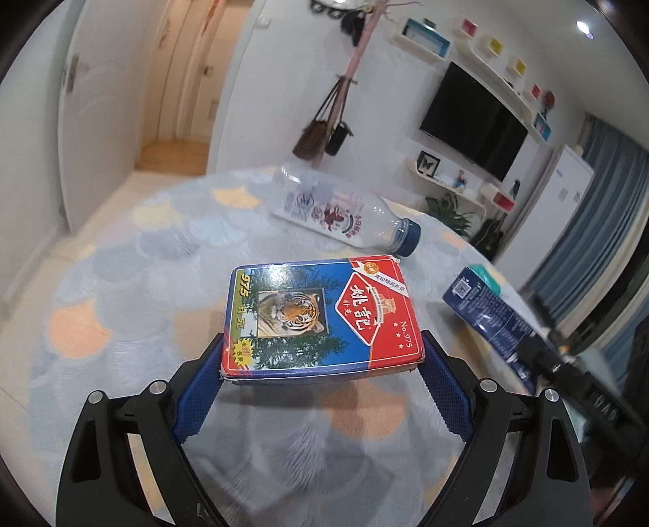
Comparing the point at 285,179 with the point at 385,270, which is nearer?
the point at 385,270

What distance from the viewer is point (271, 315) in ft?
0.348

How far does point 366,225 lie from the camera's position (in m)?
0.233

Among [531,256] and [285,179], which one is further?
[531,256]

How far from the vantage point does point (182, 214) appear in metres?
0.206

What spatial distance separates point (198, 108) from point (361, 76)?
2.172 metres

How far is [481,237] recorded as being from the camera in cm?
219.6

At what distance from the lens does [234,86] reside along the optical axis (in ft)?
3.832

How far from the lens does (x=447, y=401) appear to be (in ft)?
0.241

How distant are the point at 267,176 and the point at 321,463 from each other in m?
0.324

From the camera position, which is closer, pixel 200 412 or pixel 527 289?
pixel 200 412

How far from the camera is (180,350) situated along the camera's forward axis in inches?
4.79

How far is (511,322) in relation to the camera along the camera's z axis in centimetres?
14.7

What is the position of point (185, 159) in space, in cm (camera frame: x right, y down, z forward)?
(-134.5, -105.6, 197.0)

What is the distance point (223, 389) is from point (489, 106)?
2.224 meters

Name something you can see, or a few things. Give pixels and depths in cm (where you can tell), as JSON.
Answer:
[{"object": "wall television", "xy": [475, 122], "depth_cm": 140.6}, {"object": "empty clear plastic bottle", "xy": [345, 215]}]

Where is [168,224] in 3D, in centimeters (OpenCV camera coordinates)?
(-14.1, -4.0, 19.1)

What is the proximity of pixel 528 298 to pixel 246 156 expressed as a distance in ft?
10.456
